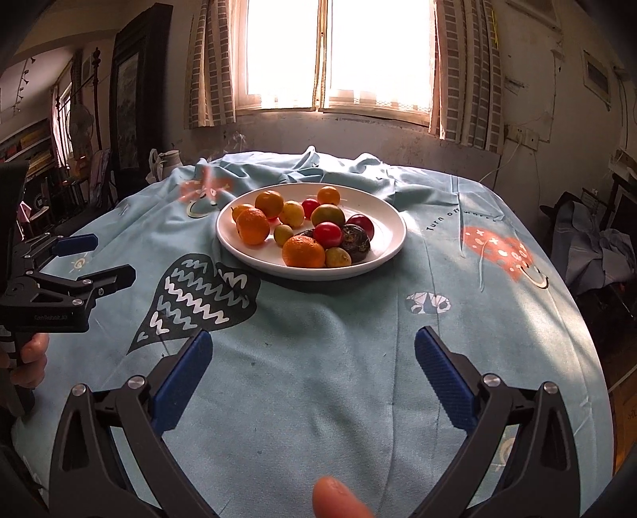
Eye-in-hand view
Operator: Which is more close to camera, the spot at <112, 226> or the spot at <304, 407>?
Robot: the spot at <304, 407>
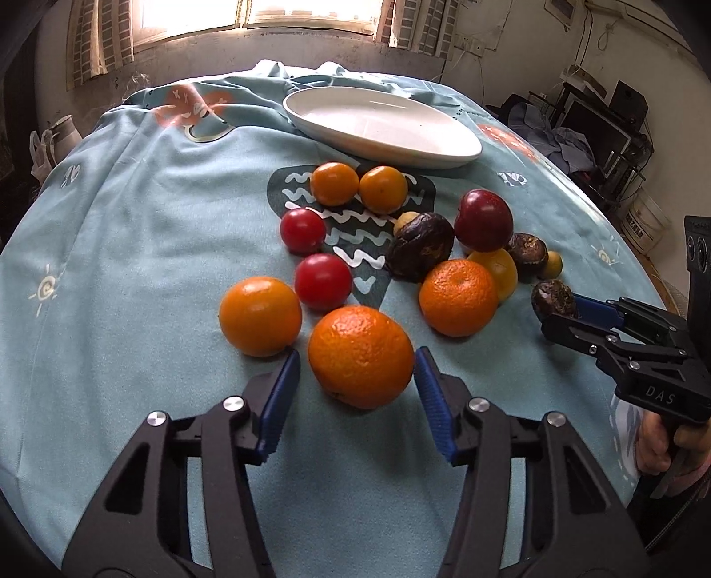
Operator: Which is more close to camera, the spot at <450, 483> or the spot at <224, 414>?
Robot: the spot at <224, 414>
